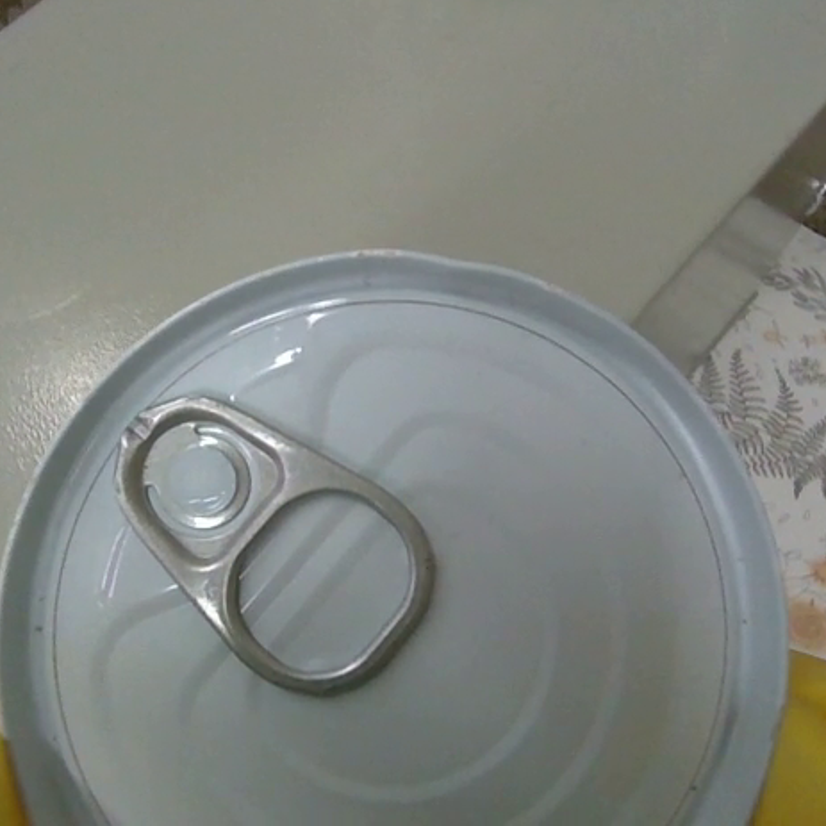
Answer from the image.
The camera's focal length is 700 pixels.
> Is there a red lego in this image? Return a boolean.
False
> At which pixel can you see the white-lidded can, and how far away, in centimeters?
(393, 507), 8.3 cm
